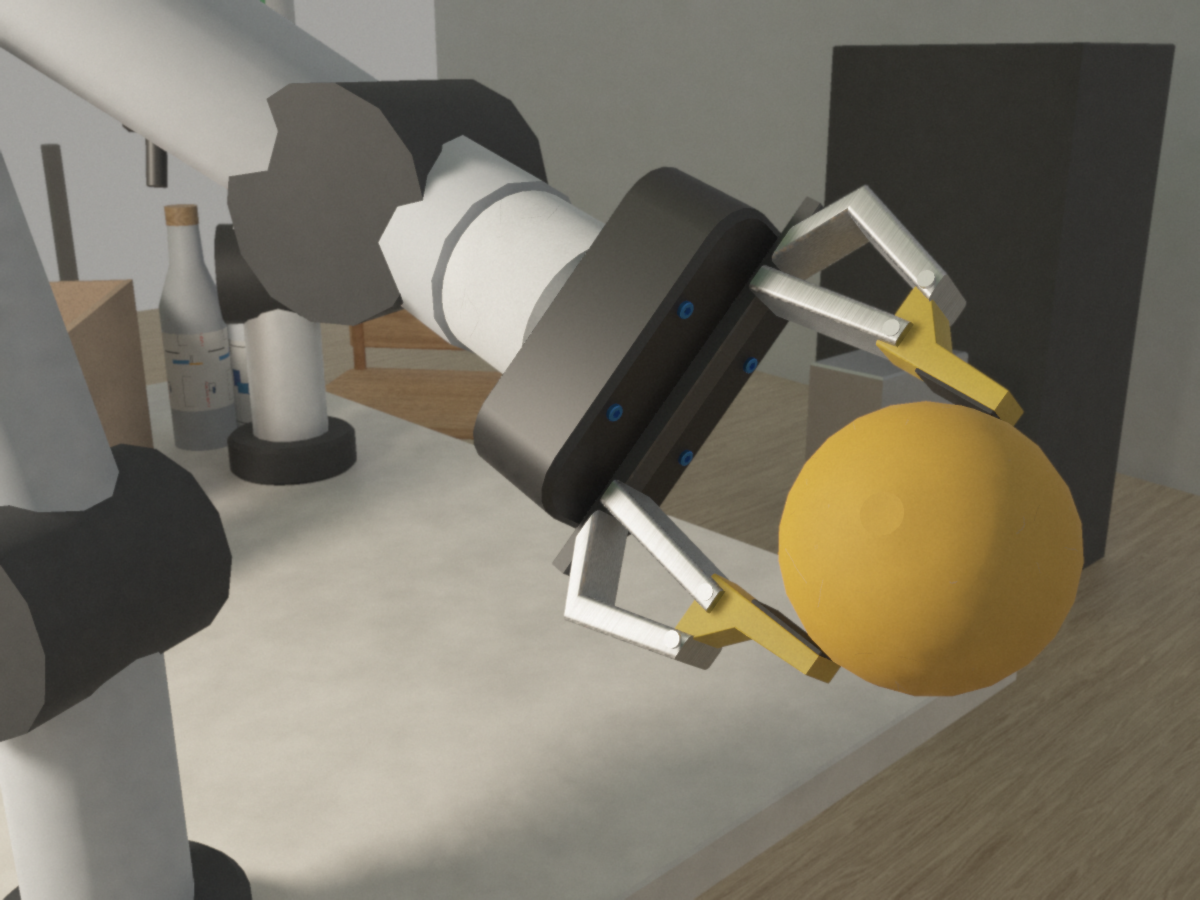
Where along the depth axis is the bottle at (194, 340), counting from the camera? In inches, please. Just the number. 44.2
From where this photo was taken, how far away is the point at (832, 155)? In inches, please. Just the number. 104.1
How far is the point at (166, 54) from me, looking through this camera? In inches, please. Just the number. 15.2
Which sits closer to the camera, the point at (175, 538) or the point at (826, 644), in this frame? point at (826, 644)
How far off is the point at (850, 844) from whoever took this picture? In inches, please. Just the number. 70.7
distance from the point at (226, 291) to the bottle at (194, 340)? In inches, please. Just the number. 5.3
